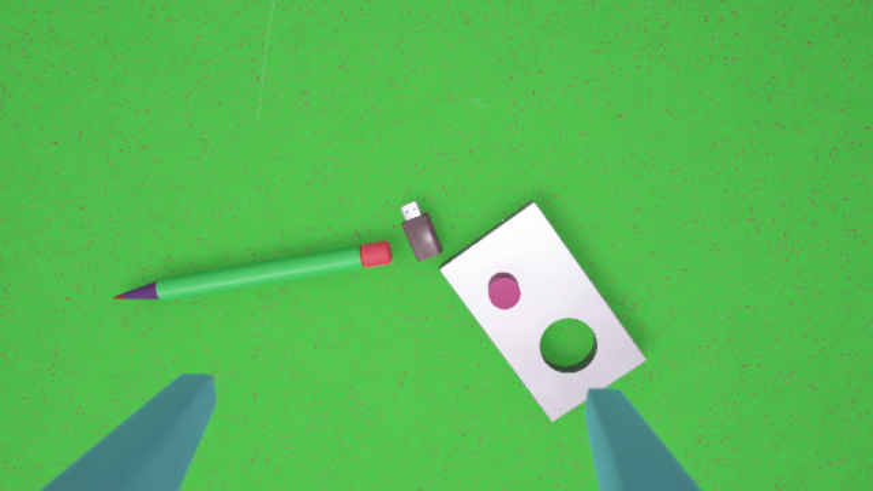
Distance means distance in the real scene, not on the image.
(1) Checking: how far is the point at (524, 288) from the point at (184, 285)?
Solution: around 155 millimeters
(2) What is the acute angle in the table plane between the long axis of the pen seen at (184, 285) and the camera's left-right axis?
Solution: around 10 degrees
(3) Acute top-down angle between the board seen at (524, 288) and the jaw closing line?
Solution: around 52 degrees
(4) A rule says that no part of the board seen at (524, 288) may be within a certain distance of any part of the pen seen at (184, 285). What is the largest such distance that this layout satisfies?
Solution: around 22 millimeters
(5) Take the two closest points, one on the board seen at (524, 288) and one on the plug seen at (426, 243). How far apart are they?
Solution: around 5 millimeters
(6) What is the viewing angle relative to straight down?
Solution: around 10 degrees
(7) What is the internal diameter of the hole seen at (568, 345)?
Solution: around 26 millimeters
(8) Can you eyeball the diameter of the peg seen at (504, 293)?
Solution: around 14 millimeters
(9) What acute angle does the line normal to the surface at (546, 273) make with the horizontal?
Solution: around 90 degrees
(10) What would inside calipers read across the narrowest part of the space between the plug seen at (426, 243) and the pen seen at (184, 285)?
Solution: around 8 millimeters
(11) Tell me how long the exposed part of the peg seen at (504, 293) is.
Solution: around 14 millimeters
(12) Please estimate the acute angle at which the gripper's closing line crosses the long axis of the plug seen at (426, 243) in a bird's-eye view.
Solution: around 66 degrees
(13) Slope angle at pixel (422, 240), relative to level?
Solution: around 0 degrees
